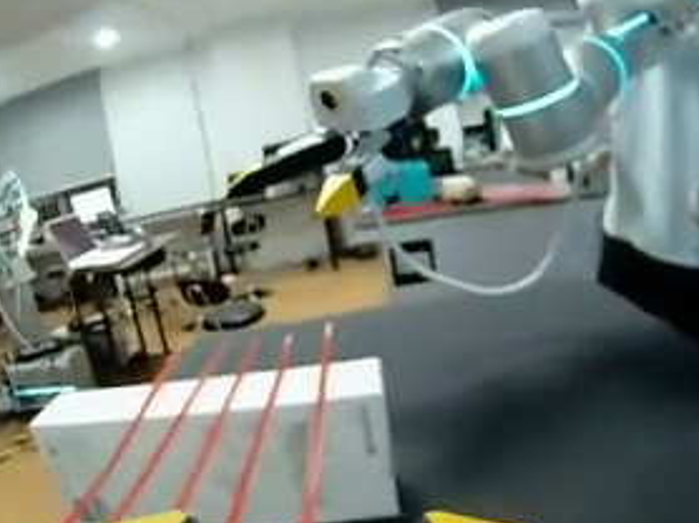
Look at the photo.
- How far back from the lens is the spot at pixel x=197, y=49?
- approximately 4878 millimeters
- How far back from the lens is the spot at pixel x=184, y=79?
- approximately 4943 millimeters
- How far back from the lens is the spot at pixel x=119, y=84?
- approximately 4954 millimeters
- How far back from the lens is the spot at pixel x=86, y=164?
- approximately 5120 millimeters
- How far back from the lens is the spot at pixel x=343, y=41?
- approximately 4764 millimeters
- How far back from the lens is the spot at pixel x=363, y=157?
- approximately 501 millimeters
